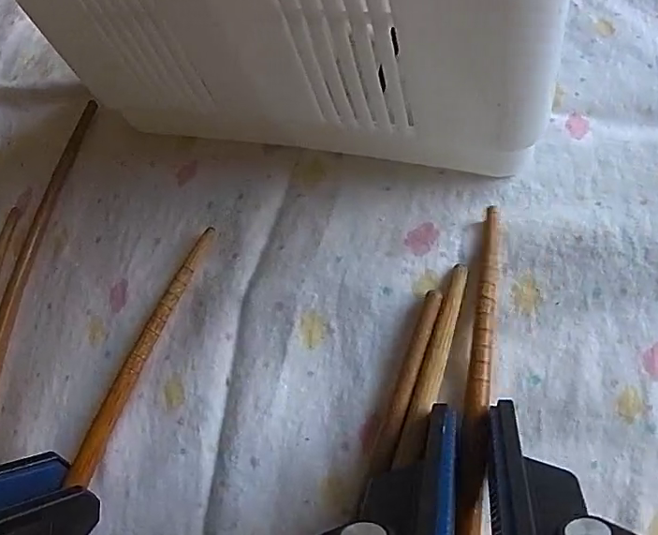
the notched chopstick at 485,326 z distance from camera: 130 millimetres
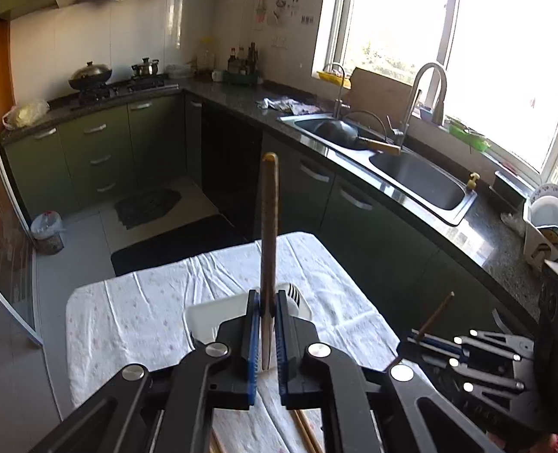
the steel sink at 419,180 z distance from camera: 1010 millimetres
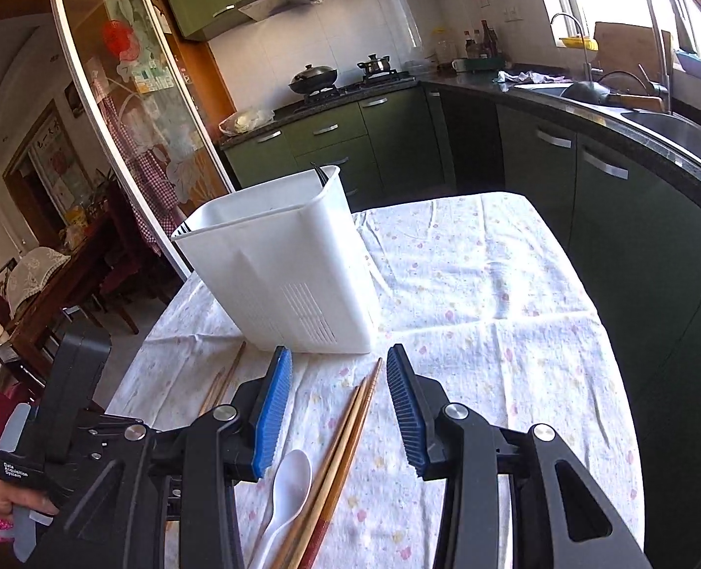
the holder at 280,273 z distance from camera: 219 millimetres
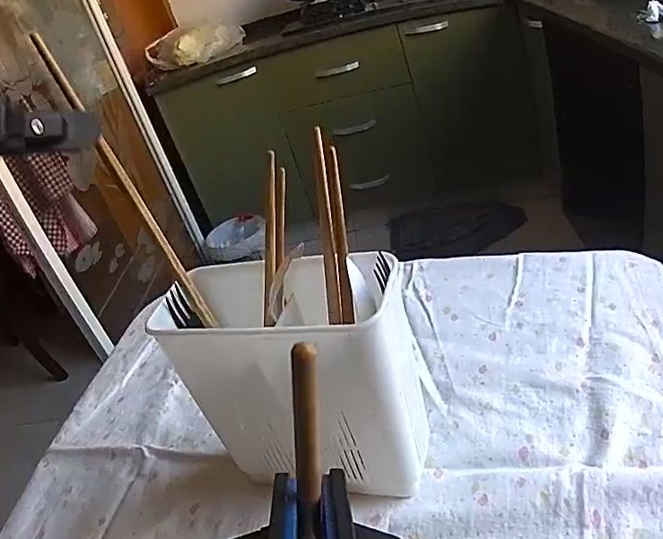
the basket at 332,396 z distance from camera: 295 millimetres
